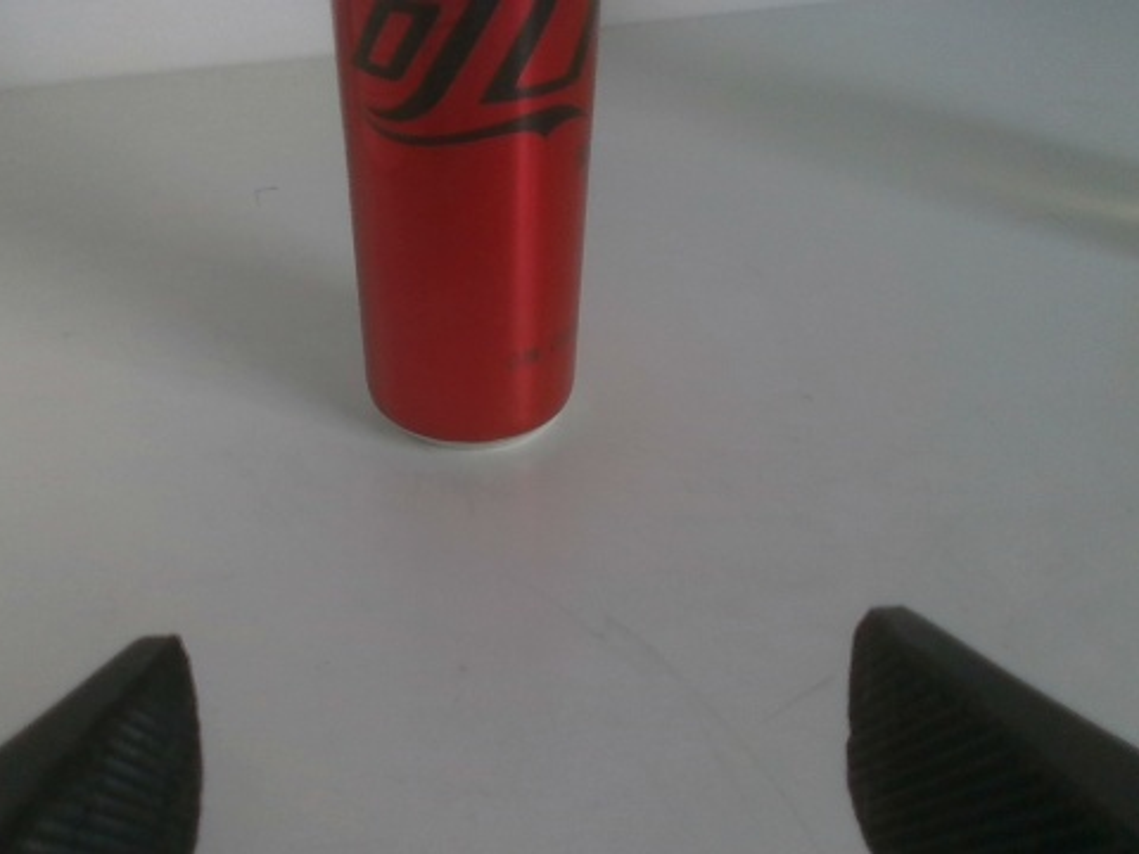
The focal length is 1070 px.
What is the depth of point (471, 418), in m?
0.279
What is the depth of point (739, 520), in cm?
26.5
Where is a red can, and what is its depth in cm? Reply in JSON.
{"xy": [463, 69], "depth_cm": 21.2}
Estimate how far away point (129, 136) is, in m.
0.440
